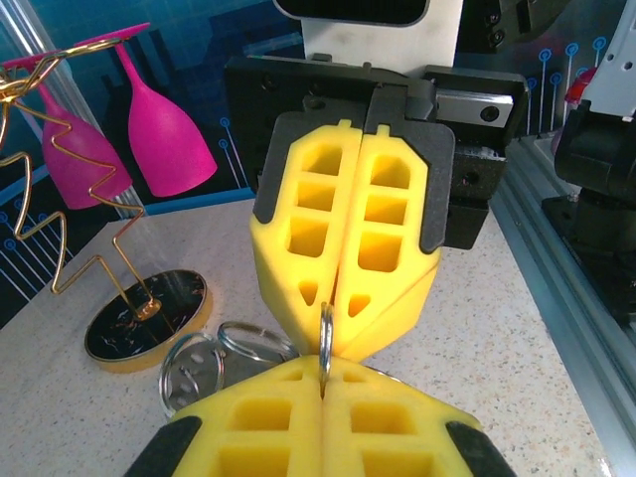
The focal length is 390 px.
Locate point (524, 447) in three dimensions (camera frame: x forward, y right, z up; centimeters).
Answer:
(27.0, 14.5, -14.8)

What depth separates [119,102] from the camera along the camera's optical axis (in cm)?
70.9

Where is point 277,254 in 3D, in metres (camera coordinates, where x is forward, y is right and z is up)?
(0.098, -0.010, -0.004)

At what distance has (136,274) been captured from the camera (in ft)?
1.523

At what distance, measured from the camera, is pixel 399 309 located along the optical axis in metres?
0.096

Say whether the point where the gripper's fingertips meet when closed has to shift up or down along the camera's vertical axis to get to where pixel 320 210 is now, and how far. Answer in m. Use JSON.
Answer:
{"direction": "up", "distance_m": 0.042}

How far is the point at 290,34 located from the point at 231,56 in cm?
10.7

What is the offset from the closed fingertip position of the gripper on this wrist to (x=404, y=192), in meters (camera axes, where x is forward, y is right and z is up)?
(0.009, 0.022, 0.046)

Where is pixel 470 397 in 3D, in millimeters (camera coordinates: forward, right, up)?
(308, 122, -128)

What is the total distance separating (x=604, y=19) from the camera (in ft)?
1.768

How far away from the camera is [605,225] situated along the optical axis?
0.366 meters

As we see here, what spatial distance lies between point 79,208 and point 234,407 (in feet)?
1.607

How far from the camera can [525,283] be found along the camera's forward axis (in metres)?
0.390

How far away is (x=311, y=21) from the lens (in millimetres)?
123

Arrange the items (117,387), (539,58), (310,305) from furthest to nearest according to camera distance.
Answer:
(539,58), (117,387), (310,305)

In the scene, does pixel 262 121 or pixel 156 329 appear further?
pixel 156 329

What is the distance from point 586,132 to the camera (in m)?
0.329

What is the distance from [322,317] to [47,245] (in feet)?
2.365

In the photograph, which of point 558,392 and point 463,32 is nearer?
point 463,32

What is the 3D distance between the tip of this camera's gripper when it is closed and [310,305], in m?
0.018

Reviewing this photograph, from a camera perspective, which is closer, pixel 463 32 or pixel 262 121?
pixel 262 121

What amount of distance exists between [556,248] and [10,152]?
0.790 m

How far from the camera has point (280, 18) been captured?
1.954 ft

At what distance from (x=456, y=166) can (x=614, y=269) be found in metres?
0.336

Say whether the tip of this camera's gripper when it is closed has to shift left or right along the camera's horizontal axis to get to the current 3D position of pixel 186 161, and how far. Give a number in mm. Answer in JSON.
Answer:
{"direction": "left", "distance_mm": 150}

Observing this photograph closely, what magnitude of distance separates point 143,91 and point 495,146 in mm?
384

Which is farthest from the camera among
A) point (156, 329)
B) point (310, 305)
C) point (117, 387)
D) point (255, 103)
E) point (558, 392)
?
point (156, 329)
